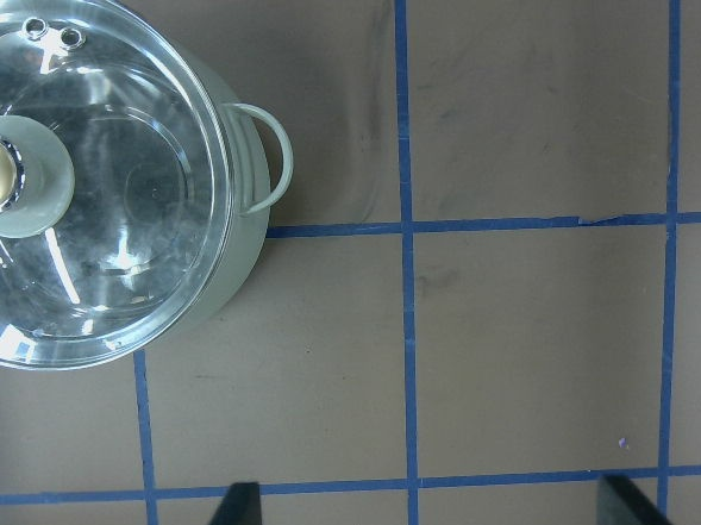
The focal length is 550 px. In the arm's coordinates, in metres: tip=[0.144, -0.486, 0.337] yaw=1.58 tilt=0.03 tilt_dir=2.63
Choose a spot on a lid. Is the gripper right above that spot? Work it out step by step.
Lid: pixel (107, 204)
Going straight down, the gripper lands at: (393, 326)
Offset right in the image ≈ -0.196 m
Offset up in the image ≈ 0.103 m
Image right, in the arm's axes = (cos(yaw), sin(yaw)) = (cos(1.58), sin(1.58)) = (-0.009, 1.000)
Image up, in the arm's axes = (-sin(yaw), cos(yaw)) = (-1.000, -0.009)
Move = offset right × image right + offset up × image up = -0.196 × (-0.009, 1.000) + 0.103 × (-1.000, -0.009) = (-0.101, -0.197) m
Goal = tip + move = (0.144, -0.486) + (-0.101, -0.197) = (0.043, -0.683) m
Distance to move = √((-0.101)² + (-0.197)²) = 0.221 m
Lined up (within 0.02 m)? 0.221 ≥ 0.02, so no
